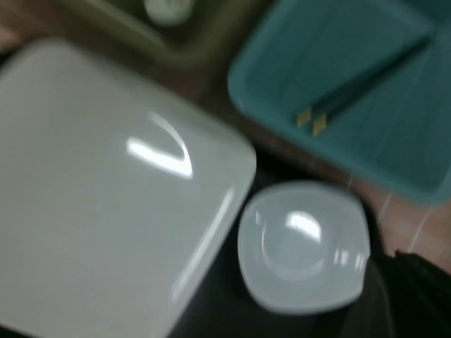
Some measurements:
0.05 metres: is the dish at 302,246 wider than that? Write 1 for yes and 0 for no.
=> 1
